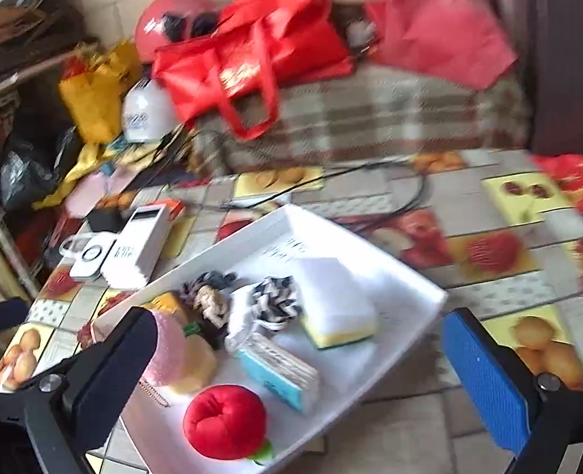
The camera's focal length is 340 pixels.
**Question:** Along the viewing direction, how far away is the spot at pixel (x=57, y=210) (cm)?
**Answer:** Approx. 95.0 cm

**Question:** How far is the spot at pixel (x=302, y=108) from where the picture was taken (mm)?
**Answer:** Approx. 647 mm

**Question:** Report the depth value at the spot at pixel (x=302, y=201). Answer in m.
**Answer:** Approx. 0.533 m

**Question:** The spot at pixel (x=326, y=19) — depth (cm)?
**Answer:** Approx. 57.6 cm

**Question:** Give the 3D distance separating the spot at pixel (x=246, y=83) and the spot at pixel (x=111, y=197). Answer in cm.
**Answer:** Approx. 36.7 cm

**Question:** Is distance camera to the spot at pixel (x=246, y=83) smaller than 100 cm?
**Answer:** Yes

